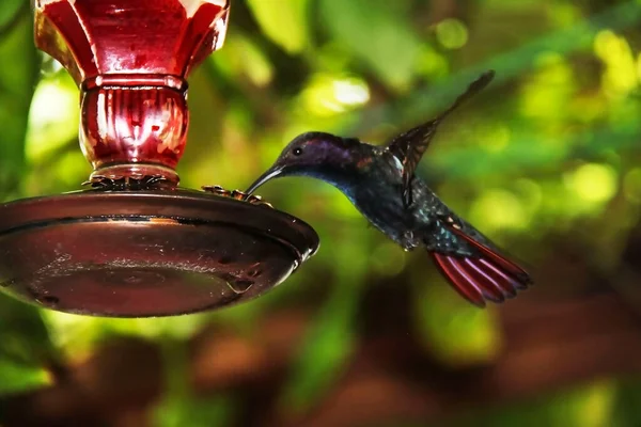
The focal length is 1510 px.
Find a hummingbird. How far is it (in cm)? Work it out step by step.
Location: (406, 201)
Endpoints: (306, 132), (524, 288)
Apparent span = √((524 − 306)² + (288 − 132)²) = 268 px
True span ≈ 8.0 cm
Distance = focal length × true span ÷ apparent span = 1510 × 8.0 ÷ 268 = 45.1 cm
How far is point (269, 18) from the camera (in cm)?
53.0
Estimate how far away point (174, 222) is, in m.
0.363
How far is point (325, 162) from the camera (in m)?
0.444
